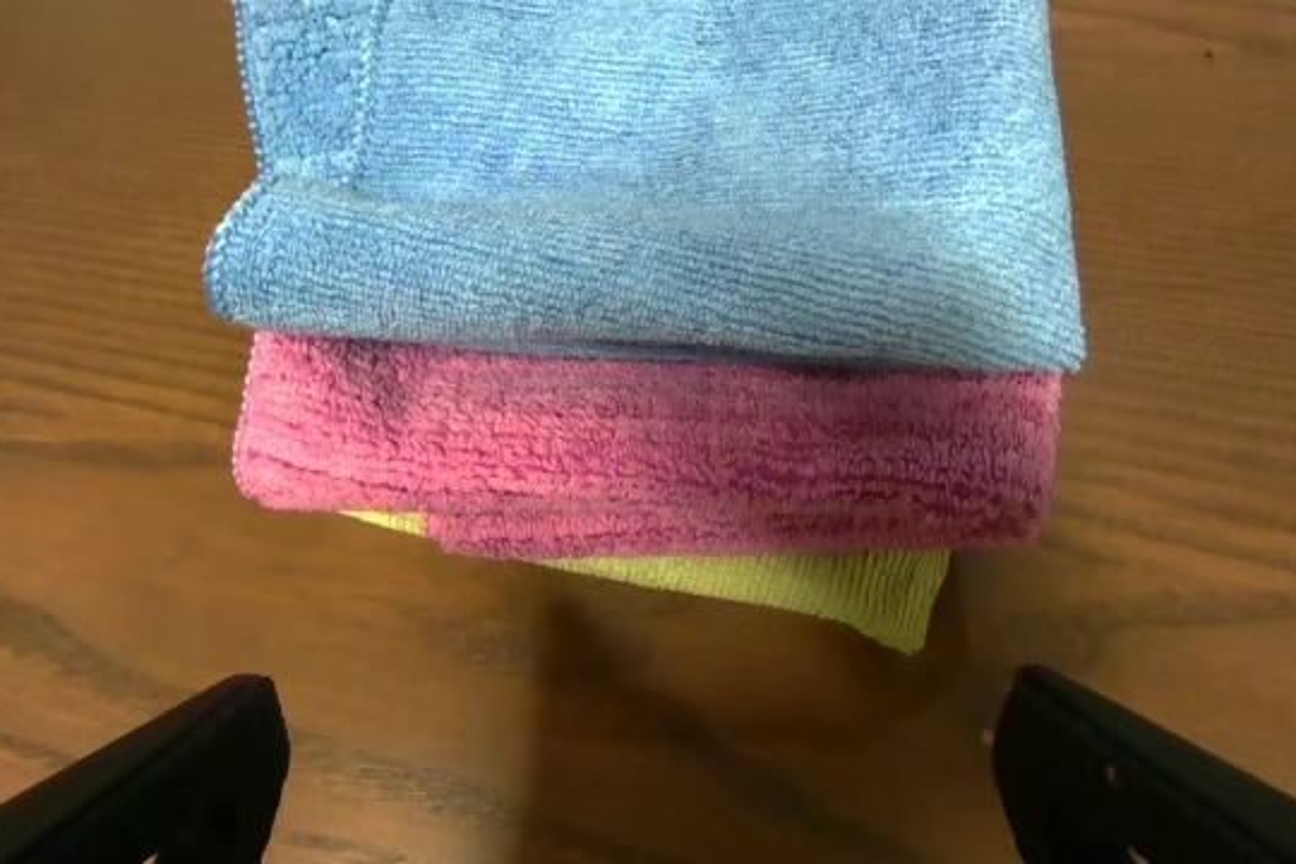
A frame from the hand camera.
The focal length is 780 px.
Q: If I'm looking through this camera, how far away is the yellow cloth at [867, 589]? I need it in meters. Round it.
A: 0.16 m
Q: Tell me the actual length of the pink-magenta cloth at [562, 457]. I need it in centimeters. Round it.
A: 15 cm
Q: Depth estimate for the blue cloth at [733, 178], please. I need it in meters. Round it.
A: 0.14 m
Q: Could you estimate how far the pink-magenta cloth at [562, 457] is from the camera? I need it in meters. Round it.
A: 0.14 m
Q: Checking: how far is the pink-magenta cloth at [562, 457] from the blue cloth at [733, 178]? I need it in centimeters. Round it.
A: 6 cm
